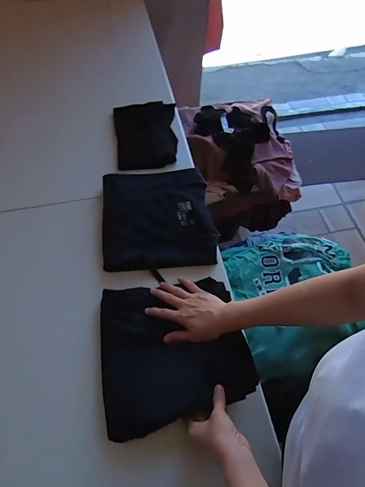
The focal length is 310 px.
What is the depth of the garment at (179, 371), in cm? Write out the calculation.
Edge pixels: (101, 372), (257, 372)
Physical size: about 25.5 cm
Size in pixels = 257 - 101 = 156 px
Distance from the camera = focal length * physical size / size in pixels = 310 * 25.5 / 156 = 50.7 cm
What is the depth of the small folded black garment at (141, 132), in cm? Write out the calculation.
Edge pixels: (148, 102), (148, 169)
Physical size: about 16.5 cm
Size in pixels = 169 - 102 = 67 px
Distance from the camera = focal length * physical size / size in pixels = 310 * 16.5 / 67 = 76.3 cm
